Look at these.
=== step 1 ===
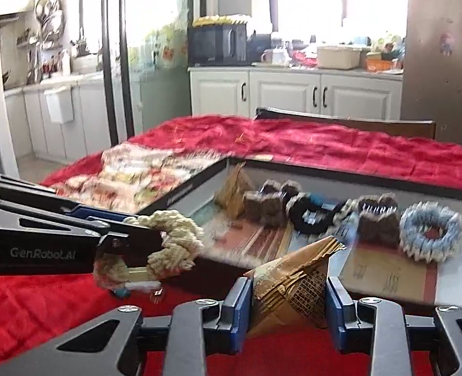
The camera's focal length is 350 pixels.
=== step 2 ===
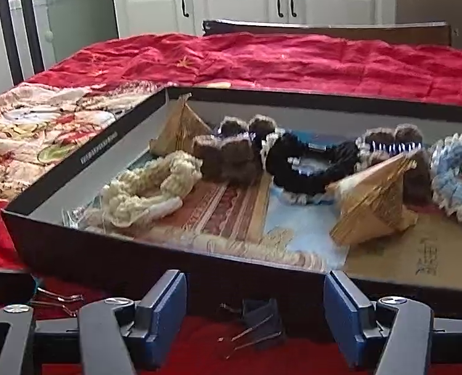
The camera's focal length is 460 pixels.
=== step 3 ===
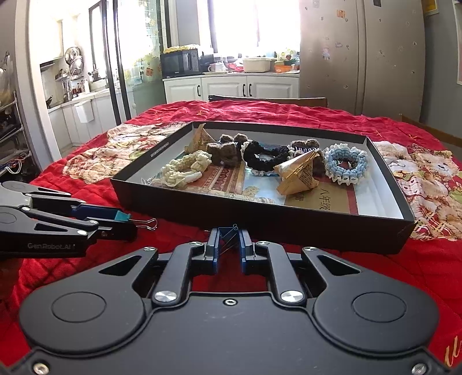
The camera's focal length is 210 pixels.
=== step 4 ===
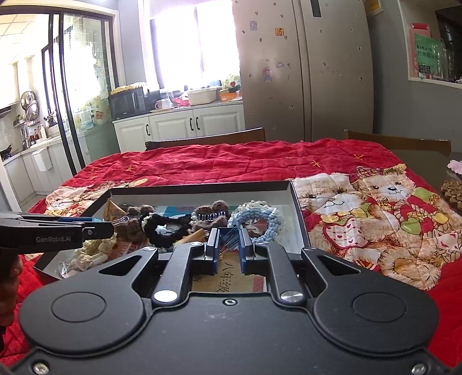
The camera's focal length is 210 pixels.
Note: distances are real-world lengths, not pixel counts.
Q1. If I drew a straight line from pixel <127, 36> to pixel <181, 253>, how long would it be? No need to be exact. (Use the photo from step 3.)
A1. Approx. 2.3 m

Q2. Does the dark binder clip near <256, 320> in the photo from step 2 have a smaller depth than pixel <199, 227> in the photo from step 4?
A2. Yes

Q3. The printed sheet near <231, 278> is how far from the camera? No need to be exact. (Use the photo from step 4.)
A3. Approx. 0.2 m

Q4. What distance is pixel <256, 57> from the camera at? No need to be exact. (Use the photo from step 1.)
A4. Approx. 2.1 m

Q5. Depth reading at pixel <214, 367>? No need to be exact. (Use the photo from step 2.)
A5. Approx. 0.2 m

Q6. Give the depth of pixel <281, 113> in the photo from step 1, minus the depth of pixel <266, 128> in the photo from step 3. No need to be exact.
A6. 0.5 m

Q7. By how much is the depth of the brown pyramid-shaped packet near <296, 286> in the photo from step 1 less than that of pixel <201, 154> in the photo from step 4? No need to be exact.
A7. 0.4 m

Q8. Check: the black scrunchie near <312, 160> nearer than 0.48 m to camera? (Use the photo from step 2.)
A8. Yes

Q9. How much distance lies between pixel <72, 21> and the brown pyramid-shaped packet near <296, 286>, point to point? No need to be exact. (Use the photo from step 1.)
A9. Approx. 4.2 m

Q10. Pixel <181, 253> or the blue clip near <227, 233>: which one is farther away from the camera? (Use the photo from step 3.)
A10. The blue clip near <227, 233>

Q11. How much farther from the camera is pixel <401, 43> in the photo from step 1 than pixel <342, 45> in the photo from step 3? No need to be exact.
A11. 0.7 m

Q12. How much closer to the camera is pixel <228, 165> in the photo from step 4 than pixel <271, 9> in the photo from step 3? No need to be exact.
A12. 1.2 m

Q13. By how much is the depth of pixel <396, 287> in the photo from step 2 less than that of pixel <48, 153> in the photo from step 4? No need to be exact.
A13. 1.9 m

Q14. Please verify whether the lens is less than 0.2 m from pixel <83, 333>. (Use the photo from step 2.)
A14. Yes

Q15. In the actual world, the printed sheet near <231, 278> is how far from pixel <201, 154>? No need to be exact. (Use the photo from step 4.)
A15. Approx. 0.4 m

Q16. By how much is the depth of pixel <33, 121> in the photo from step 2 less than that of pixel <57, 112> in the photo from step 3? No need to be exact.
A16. 2.1 m

